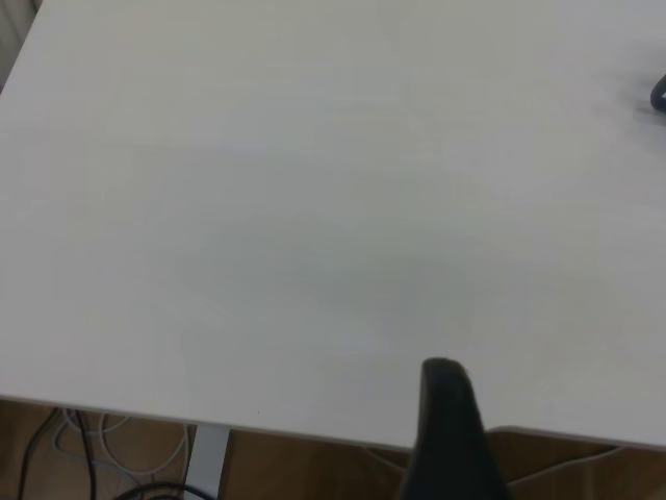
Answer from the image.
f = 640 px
Query: Can you tell if the spot at pixel (242, 108) is more than 130 cm away from the camera? True or false?
Result: False.
Query: distance the spot at pixel (416, 22) and the spot at pixel (242, 108)
In cm, please. Just the number.
Result: 19.0
Query: What depth would a depth sensor at the camera report for the spot at pixel (549, 150) in cm? Just the number.
Result: 55.2
